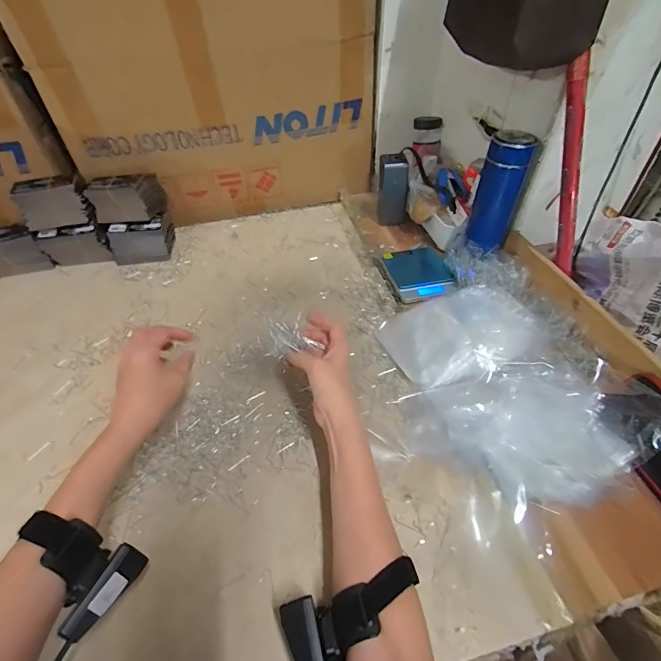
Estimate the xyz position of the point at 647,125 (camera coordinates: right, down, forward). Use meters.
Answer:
(0.462, -0.298, 0.553)

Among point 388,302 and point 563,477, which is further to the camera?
point 388,302

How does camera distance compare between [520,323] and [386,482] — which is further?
[520,323]

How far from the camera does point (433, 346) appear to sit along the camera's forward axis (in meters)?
0.518

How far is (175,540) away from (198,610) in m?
0.069

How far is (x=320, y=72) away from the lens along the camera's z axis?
2.210 ft

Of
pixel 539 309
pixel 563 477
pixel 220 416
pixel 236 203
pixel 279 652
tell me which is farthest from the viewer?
pixel 236 203

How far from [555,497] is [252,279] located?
542 mm

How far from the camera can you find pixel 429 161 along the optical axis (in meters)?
0.711

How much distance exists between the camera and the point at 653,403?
0.402m

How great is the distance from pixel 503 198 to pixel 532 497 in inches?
16.39

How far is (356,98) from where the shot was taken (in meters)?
0.734

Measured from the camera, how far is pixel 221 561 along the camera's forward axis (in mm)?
377

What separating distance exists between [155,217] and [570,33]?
0.652 m

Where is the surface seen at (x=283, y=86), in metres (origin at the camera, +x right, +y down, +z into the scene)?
(-0.083, -0.430, 0.669)

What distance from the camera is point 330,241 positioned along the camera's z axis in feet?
2.480

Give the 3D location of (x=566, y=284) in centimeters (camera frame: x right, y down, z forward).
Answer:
(33.4, -6.6, 53.8)

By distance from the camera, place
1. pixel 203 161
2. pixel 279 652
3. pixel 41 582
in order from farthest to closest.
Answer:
pixel 203 161 → pixel 279 652 → pixel 41 582

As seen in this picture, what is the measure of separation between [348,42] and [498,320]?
1.763 feet

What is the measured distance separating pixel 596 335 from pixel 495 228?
0.220 meters

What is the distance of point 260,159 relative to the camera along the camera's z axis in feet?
2.456

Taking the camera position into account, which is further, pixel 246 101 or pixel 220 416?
pixel 246 101

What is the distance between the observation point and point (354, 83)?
0.712 m
